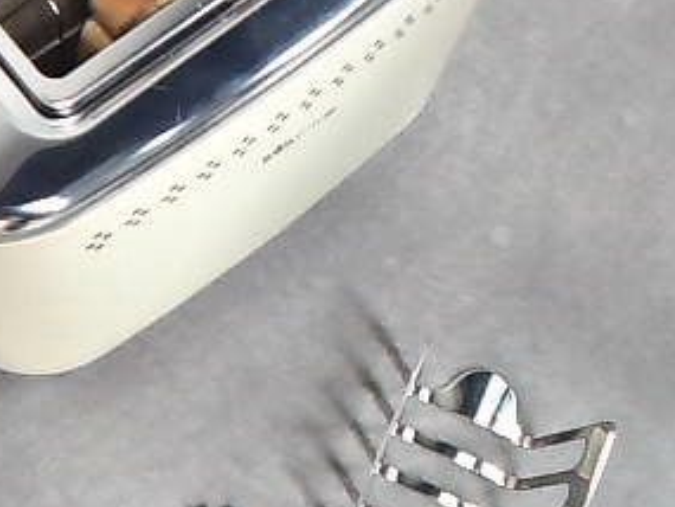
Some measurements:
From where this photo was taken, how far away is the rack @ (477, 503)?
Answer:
452 mm
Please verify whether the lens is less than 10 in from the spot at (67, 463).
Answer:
No
